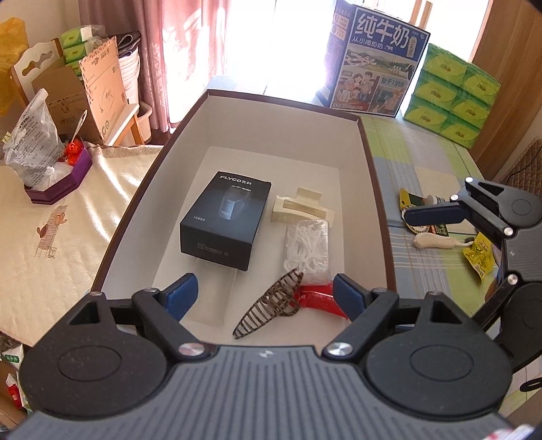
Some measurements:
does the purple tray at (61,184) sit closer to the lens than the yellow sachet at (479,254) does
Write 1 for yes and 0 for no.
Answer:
0
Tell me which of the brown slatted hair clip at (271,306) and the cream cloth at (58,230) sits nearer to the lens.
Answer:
the brown slatted hair clip
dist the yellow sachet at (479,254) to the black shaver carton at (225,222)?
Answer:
roughly 18.1in
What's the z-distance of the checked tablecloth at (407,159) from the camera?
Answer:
roughly 19.6in
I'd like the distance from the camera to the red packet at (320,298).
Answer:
roughly 10.6in
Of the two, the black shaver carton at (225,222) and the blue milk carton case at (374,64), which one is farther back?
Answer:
the blue milk carton case
